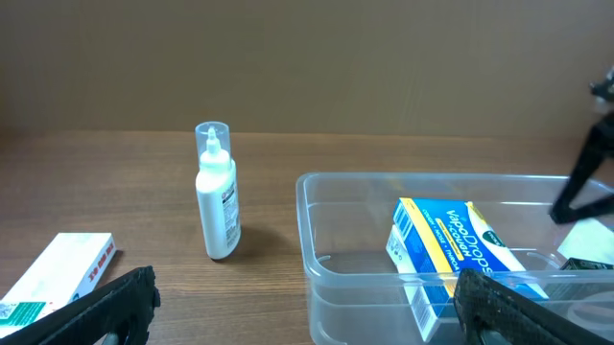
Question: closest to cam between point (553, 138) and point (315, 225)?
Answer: point (315, 225)

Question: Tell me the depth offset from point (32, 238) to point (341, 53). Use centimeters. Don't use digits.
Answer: twenty-one centimetres

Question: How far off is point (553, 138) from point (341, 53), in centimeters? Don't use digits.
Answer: fifty-one centimetres

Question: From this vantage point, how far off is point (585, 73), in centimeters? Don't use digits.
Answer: sixty centimetres

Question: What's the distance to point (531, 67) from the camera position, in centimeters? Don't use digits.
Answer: fifty-nine centimetres

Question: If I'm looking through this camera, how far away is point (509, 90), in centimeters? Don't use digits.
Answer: sixty-one centimetres

